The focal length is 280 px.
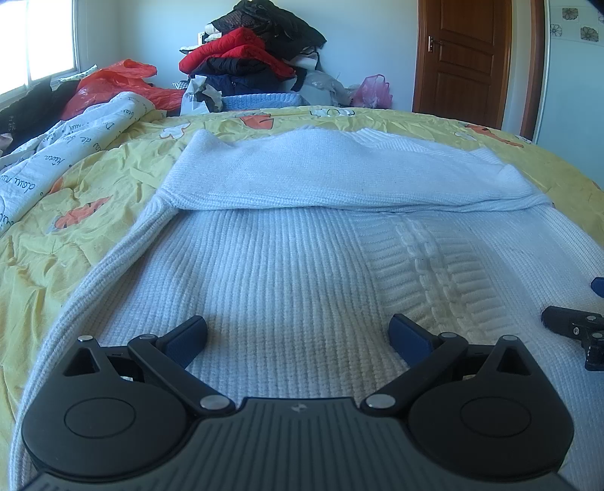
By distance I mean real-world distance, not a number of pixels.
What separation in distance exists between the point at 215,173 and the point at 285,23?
189.2 cm

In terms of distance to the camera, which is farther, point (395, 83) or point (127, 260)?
point (395, 83)

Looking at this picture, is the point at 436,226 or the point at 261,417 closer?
the point at 261,417

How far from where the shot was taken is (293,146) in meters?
0.29

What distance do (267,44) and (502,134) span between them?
4.888 ft

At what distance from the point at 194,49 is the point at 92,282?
74.56 inches

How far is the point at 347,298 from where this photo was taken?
158 mm

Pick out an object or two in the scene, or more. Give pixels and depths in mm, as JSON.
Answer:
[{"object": "white printed quilt", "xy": [71, 139], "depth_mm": 349}, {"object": "brown door", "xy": [460, 56], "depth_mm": 1627}, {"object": "yellow bedspread", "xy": [56, 211], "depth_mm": 266}, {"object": "pale blue ribbed knit sweater", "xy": [286, 272], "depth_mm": 175}]

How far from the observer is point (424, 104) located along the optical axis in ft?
6.41

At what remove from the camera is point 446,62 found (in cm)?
169.3

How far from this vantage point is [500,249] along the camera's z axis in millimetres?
193

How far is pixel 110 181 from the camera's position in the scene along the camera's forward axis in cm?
32.5

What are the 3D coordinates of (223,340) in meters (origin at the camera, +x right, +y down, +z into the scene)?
(-0.038, 0.045, 0.136)

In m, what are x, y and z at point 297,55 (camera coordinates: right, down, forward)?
(0.000, -1.302, 1.545)

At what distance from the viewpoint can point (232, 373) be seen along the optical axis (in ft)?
0.40

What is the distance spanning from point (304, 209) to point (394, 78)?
2.30 meters

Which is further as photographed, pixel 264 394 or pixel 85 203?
pixel 85 203

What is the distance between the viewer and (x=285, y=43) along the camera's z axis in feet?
4.87
